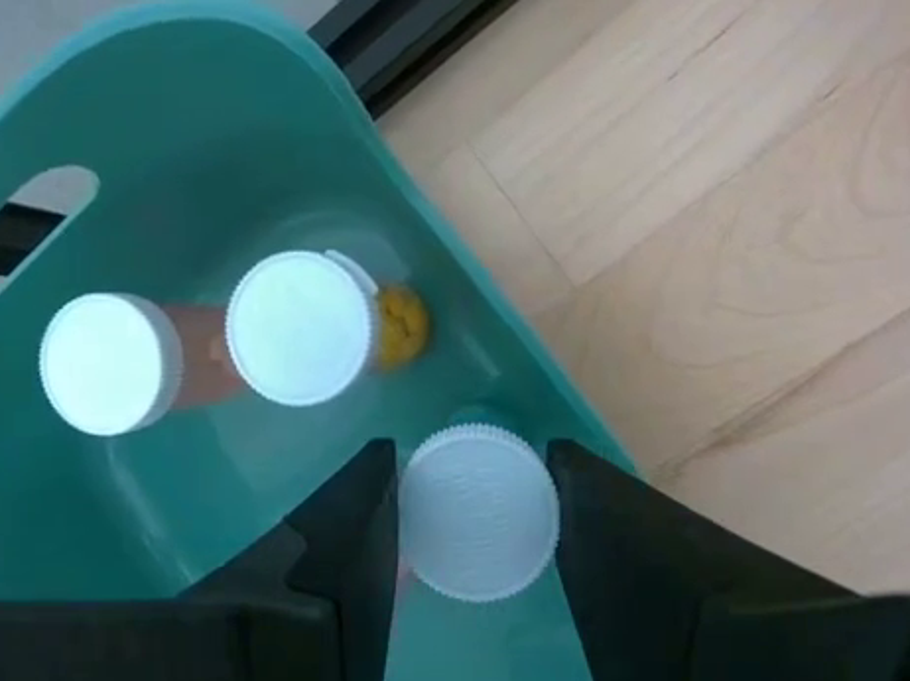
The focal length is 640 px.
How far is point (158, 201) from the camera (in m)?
0.13
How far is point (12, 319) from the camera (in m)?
0.14
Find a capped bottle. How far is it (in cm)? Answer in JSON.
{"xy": [471, 514], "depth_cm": 9.9}
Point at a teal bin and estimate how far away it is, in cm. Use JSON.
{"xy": [18, 296], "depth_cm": 13.2}
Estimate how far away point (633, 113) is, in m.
0.15
